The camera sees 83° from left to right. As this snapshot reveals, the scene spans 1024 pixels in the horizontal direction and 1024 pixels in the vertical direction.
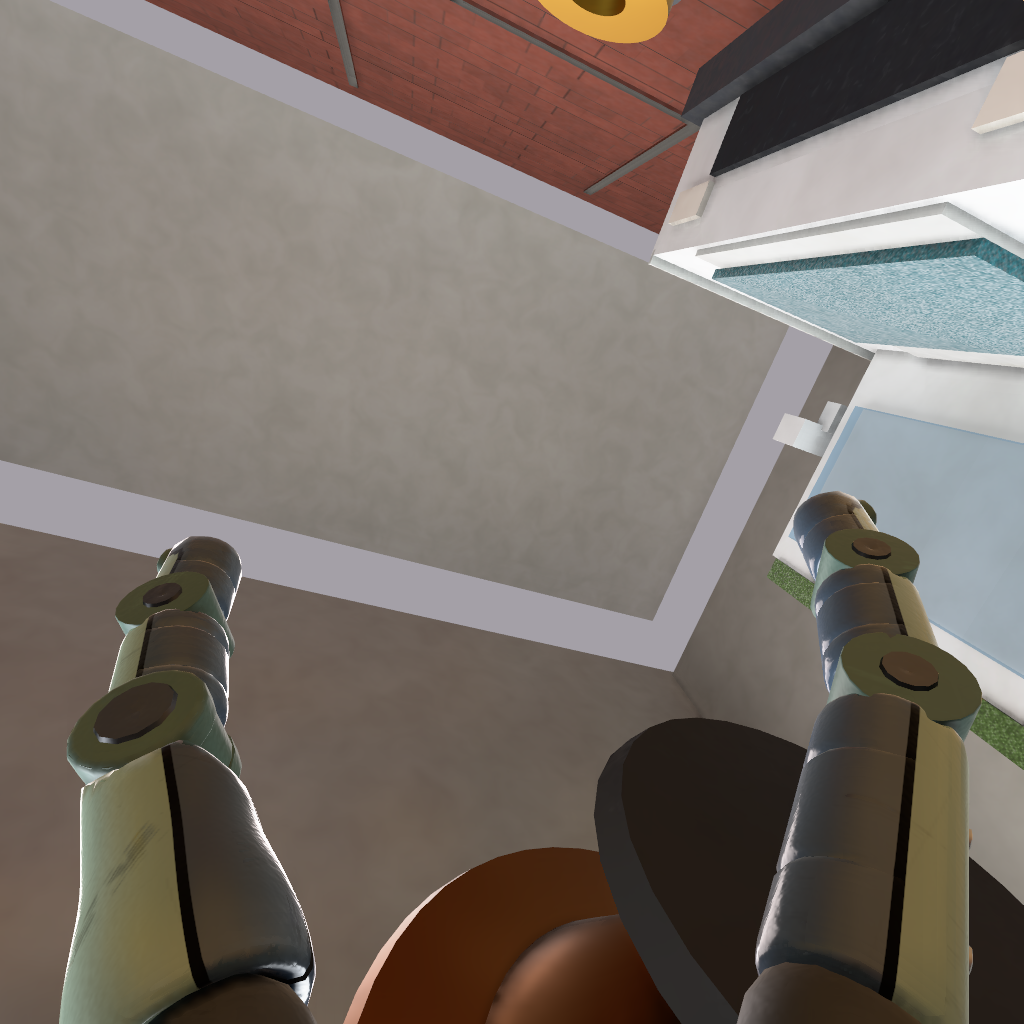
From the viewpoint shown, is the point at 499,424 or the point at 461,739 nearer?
the point at 461,739

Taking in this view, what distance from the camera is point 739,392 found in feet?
24.551

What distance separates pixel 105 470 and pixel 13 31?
4.058 metres

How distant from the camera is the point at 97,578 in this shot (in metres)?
4.922

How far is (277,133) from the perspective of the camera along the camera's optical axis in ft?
18.742

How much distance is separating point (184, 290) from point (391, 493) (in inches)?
120.57

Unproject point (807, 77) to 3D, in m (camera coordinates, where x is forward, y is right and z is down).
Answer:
(1.374, 0.707, -1.039)

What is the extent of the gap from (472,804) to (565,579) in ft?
13.904

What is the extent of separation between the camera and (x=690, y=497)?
7.875m

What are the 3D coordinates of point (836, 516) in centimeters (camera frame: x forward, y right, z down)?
(8.2, 4.6, 0.1)

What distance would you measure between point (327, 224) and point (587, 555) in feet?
16.560

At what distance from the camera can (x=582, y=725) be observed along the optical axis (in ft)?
17.559

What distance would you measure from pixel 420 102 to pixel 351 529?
4.585m

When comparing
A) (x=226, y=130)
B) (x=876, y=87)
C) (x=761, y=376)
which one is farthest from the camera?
(x=761, y=376)

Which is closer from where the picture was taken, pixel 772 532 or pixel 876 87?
pixel 876 87

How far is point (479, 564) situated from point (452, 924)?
21.841 ft

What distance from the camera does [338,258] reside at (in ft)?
20.251

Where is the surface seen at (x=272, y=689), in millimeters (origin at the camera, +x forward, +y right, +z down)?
(4390, -1831, 1357)

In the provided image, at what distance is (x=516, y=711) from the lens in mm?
5202

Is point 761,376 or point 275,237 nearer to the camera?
point 275,237

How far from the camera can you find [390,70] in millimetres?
3881

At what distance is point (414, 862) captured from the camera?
3432mm

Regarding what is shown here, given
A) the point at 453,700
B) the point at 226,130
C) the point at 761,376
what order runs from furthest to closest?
the point at 761,376 > the point at 226,130 > the point at 453,700
